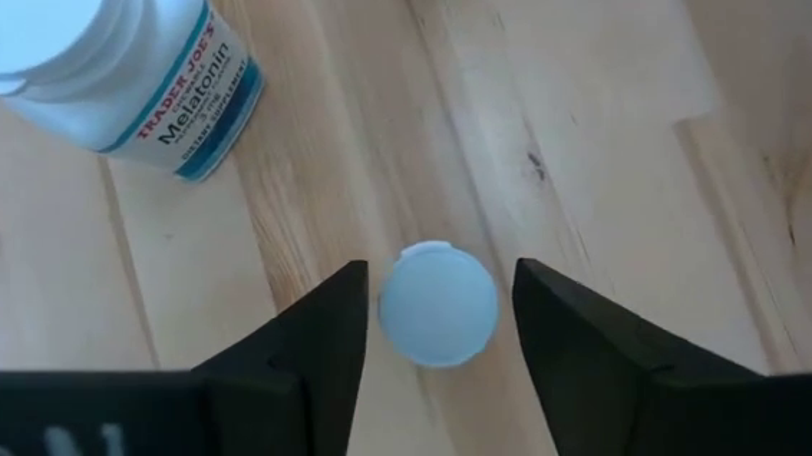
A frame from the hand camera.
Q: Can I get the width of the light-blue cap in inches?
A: 1.0 in.
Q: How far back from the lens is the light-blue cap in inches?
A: 3.9 in.
